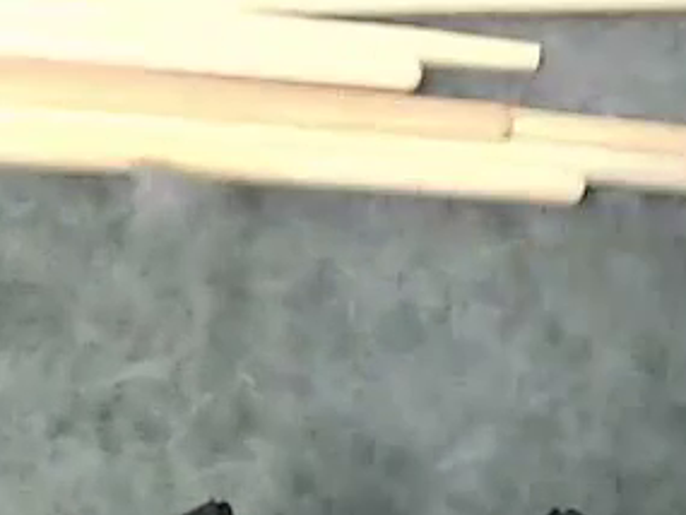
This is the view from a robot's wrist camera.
Query: Depth to the point at (x=497, y=265), please. No need to be exact.
Result: 7 in.
Query: Compute the depth of the point at (x=217, y=135) in camera coordinates. No need to be exact.
Result: 7 in.
Query: How far into the scene is the point at (x=675, y=451), counting from the camera? No need to be exact.
Result: 7 in.
Query: Quick one: depth of the point at (x=321, y=119)? No need to be exact.
Result: 7 in.
Query: How far away does the point at (x=335, y=441) sit from the point where this was shot? No need to be exact.
Result: 6 in.
Query: How much distance separates the camera from the point at (x=210, y=434)? No need to be exact.
Result: 6 in.
Query: Give me the range from the camera to the point at (x=395, y=484). No need to be exact.
Result: 6 in.
Query: If you measured straight from the point at (x=217, y=135) to the point at (x=210, y=434) with a ruler, what would you get? No need to be exact.
Result: 2 in.
